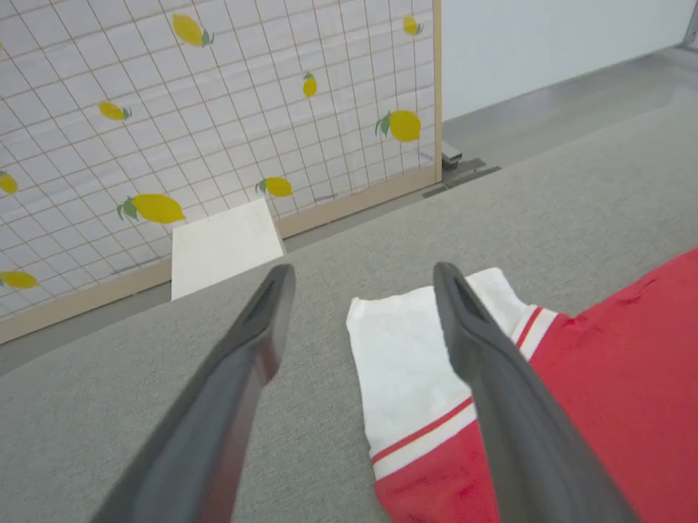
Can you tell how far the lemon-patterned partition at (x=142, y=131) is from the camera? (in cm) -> About 64.8 cm
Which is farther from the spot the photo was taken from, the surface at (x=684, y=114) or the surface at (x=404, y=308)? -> The surface at (x=684, y=114)
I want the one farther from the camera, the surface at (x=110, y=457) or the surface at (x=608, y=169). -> The surface at (x=608, y=169)
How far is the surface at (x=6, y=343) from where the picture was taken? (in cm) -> About 85.6 cm
